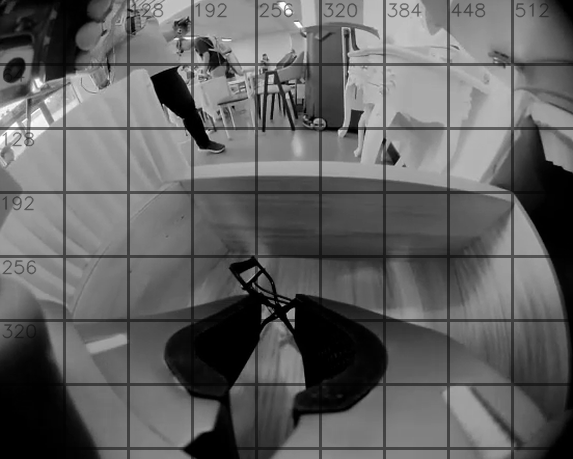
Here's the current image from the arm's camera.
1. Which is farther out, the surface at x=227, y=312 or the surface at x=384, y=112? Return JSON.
{"answer": "surface at x=384, y=112"}
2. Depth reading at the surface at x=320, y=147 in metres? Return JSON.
{"answer_m": 1.2}
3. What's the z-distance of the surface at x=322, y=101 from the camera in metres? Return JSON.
{"answer_m": 1.2}
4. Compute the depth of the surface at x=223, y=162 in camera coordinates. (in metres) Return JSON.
{"answer_m": 1.3}
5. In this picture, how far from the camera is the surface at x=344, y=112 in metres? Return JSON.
{"answer_m": 1.2}
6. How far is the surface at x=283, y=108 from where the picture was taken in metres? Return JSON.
{"answer_m": 1.8}
